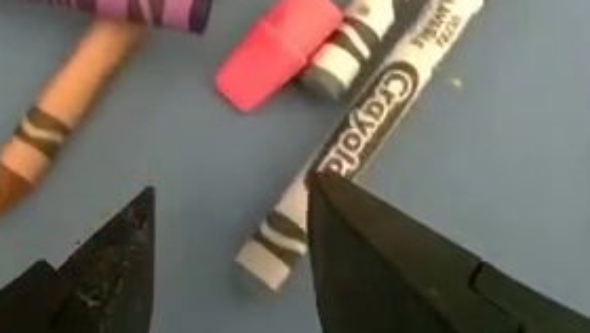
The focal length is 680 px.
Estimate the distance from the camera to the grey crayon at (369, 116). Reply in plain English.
The photo places the grey crayon at (369, 116) at a depth of 12.3 cm.
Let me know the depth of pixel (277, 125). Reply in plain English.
Pixel (277, 125) appears at a camera distance of 12.6 cm.
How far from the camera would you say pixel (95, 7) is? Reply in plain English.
Seen from the camera, pixel (95, 7) lies at a depth of 11.1 cm.
